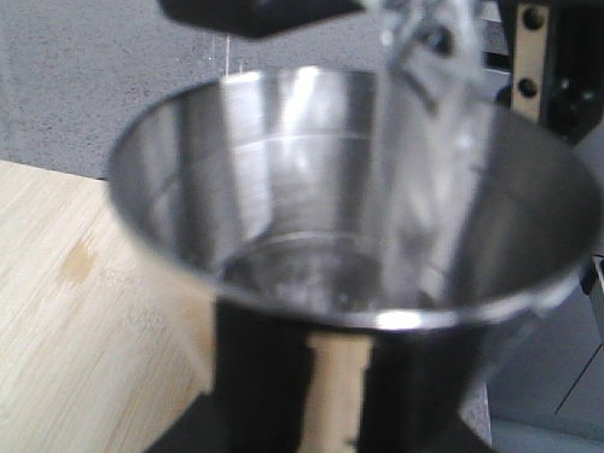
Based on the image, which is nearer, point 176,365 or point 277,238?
point 277,238

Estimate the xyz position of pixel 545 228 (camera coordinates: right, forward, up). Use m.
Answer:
(0.039, 0.095, 0.000)

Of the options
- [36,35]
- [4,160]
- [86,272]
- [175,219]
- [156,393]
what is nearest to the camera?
[175,219]

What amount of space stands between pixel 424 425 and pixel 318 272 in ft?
0.221

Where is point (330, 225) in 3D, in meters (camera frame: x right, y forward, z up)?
(0.006, 0.133, 0.000)

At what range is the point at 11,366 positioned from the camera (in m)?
0.249

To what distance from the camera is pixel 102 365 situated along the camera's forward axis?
0.833ft

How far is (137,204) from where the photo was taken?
89mm

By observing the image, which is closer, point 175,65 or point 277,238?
point 277,238

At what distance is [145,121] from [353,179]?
1.91 inches

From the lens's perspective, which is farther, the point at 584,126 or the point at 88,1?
the point at 88,1

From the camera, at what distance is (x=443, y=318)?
56mm

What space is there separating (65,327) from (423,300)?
0.627 feet

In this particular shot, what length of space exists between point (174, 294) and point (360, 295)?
76 mm

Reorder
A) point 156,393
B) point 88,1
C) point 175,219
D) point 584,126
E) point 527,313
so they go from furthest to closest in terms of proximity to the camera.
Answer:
point 88,1 > point 156,393 > point 584,126 > point 175,219 > point 527,313

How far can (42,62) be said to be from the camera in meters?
0.484

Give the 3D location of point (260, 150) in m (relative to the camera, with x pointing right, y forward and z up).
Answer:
(-0.008, 0.119, 0.015)

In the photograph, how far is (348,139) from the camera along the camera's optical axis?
4.86 inches

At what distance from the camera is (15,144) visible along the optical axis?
39.5cm

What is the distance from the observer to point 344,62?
0.563 meters

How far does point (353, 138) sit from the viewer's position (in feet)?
0.404

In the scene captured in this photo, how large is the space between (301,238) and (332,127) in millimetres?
27

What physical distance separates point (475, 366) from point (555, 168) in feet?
0.143
